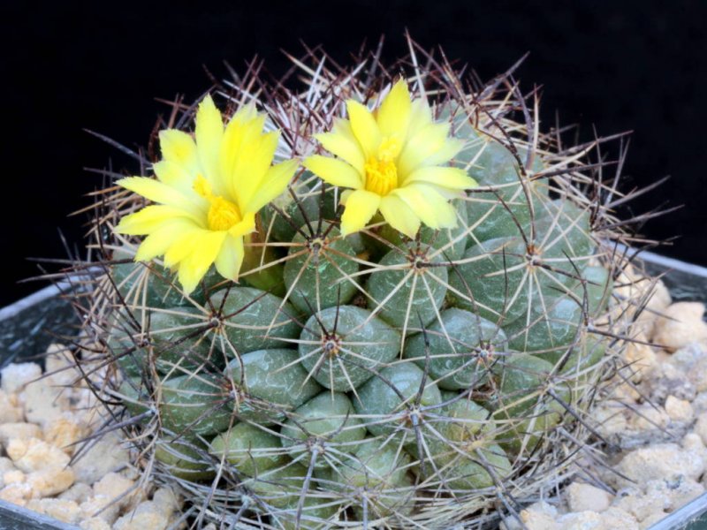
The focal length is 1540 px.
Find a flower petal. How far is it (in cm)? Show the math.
Pixel: (163, 193)
Edge pixels: (119, 179), (205, 210)
Apparent size = √((205 - 119)² + (210 - 179)²) = 91 px
Physical size ≈ 1.4 cm
Depth = focal length × physical size / apparent size = 1540 × 1.4 / 91 = 23.7 cm
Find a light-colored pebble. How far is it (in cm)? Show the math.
Pixel: (35, 455)
Edge pixels: (5, 449), (68, 461)
Apparent size = √((68 - 5)² + (461 - 449)²) = 64 px
Physical size ≈ 1.2 cm
Depth = focal length × physical size / apparent size = 1540 × 1.2 / 64 = 28.9 cm
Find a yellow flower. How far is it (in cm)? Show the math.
Pixel: (208, 193)
Edge pixels: (165, 264), (259, 114)
Apparent size = √((259 - 165)² + (264 - 114)²) = 177 px
Physical size ≈ 2.7 cm
Depth = focal length × physical size / apparent size = 1540 × 2.7 / 177 = 23.5 cm
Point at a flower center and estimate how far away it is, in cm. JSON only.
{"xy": [383, 167], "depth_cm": 23.2}
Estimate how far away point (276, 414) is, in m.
0.248
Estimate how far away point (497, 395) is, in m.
0.252
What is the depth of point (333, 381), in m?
0.245
